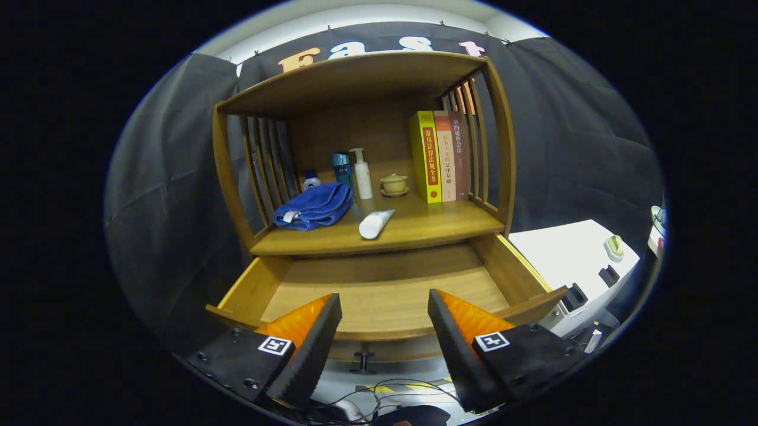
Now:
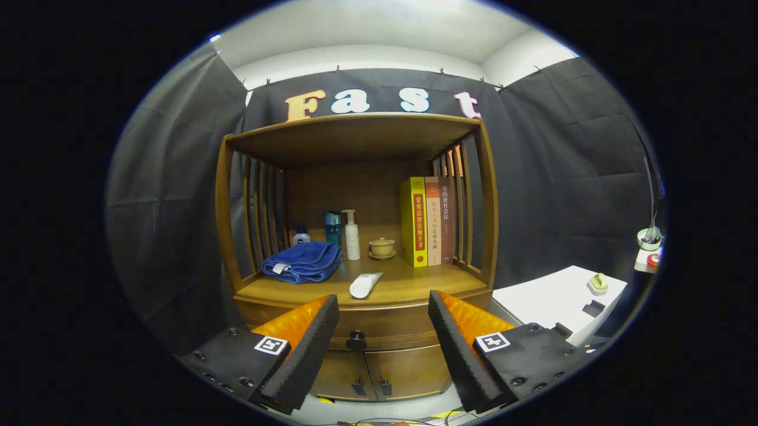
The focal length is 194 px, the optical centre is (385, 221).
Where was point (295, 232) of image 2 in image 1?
[304, 177]
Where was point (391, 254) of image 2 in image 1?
[404, 190]
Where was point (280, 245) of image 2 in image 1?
[291, 193]
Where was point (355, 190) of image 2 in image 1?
[361, 125]
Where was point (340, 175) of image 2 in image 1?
[343, 111]
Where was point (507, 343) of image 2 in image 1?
on the gripper
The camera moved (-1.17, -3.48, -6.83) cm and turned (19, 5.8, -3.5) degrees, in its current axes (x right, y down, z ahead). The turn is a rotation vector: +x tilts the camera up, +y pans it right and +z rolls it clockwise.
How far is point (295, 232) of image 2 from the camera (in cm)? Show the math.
In image 1: (304, 177)
Lens distortion: too large to triangulate
Estimated depth ≈ 70.4 cm
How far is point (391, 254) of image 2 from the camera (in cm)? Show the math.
In image 1: (404, 190)
Lens distortion: small
Corrected for the turn = (404, 190) rotated by (-19, -5.8, 3.5) degrees = (384, 256)
Shift in x = 384 − 391 = -7 px, too small to triangulate
Estimated depth ≈ 66.1 cm
